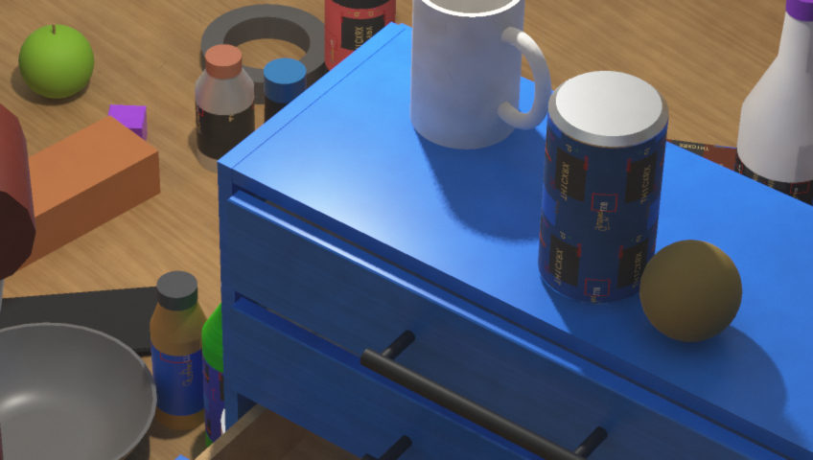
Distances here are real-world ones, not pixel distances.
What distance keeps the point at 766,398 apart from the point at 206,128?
2.953ft

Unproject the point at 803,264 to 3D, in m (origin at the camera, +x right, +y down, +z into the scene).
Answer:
(0.229, 0.020, 1.647)

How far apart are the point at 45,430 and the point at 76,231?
22.7cm

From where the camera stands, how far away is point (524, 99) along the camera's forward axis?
1760 mm

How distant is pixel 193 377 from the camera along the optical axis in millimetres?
2127

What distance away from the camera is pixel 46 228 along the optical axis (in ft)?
7.521

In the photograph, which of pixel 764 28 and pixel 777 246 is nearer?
pixel 777 246

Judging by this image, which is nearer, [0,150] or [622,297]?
[622,297]

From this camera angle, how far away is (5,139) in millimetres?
1754

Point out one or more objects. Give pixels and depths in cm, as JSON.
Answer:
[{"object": "bottle", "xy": [222, 105], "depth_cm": 234.5}]

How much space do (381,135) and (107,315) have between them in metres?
0.572

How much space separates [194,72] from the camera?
8.195 ft

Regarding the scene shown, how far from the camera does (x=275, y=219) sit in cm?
168.7

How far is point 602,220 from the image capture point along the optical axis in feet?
5.154

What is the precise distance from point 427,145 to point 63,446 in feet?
1.766

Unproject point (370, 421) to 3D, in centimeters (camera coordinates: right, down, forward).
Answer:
(-2.2, 11.6, 173.3)

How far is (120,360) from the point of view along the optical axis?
7.094 ft

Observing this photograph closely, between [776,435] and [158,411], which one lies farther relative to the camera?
[158,411]
